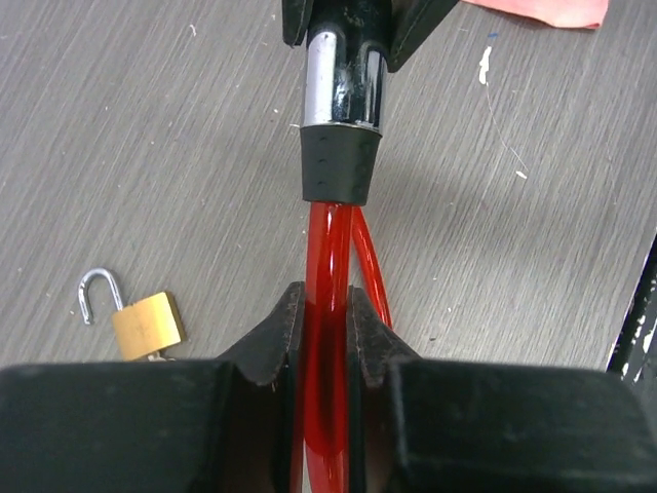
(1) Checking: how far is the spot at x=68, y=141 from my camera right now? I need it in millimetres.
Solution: 347
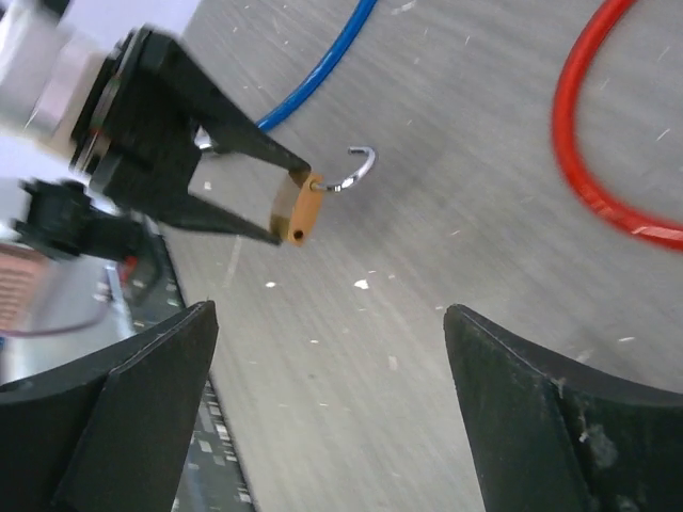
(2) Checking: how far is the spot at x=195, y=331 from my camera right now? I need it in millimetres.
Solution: 127
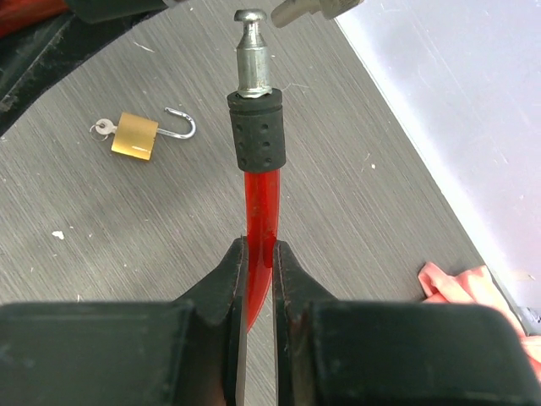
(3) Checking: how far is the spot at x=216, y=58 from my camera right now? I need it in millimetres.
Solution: 440
